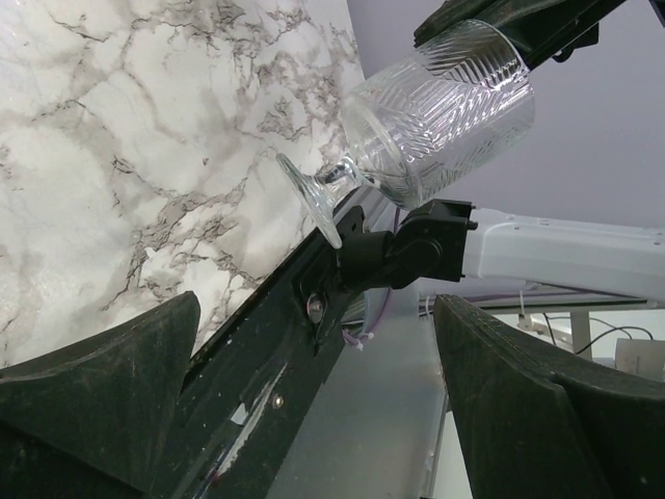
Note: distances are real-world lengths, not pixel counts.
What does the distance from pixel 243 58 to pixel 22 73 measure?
0.188 metres

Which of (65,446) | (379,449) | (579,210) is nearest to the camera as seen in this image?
(65,446)

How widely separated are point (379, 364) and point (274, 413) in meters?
0.257

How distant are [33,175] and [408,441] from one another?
2.075ft

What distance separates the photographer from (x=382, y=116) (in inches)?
7.00

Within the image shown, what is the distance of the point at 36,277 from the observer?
18.2cm

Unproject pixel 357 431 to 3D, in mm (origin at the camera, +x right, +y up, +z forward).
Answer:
(27, -208, 477)

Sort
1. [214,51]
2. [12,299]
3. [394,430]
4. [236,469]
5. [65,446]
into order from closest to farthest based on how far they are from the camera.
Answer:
[65,446], [12,299], [236,469], [214,51], [394,430]

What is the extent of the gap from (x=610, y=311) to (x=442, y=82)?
2.242 feet

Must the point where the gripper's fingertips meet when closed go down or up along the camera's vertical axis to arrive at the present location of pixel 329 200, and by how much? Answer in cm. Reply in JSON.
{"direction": "up", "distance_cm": 4.5}

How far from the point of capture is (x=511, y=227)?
1.193 ft

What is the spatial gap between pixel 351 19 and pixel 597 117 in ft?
1.281

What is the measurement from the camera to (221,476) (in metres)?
0.272

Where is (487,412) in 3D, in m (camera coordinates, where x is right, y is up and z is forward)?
(0.037, -0.039, 0.099)

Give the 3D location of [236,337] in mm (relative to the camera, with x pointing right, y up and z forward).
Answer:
(-74, -62, 303)

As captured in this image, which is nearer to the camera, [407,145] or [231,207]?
[407,145]

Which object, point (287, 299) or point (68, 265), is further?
point (287, 299)

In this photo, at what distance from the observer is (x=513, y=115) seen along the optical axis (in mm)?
185

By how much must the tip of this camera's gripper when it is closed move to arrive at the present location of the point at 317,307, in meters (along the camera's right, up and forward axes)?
(-0.011, -0.033, 0.254)

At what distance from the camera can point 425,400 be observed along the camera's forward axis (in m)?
0.763

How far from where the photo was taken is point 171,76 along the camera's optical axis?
0.266 metres

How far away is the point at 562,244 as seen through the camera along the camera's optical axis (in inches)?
13.66

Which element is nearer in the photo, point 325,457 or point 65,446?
point 65,446

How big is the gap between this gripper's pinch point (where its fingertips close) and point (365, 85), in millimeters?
107

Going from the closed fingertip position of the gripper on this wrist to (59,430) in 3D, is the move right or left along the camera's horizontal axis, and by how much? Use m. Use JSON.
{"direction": "left", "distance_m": 0.044}

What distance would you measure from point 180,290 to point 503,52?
0.221 metres

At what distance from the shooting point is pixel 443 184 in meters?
0.196
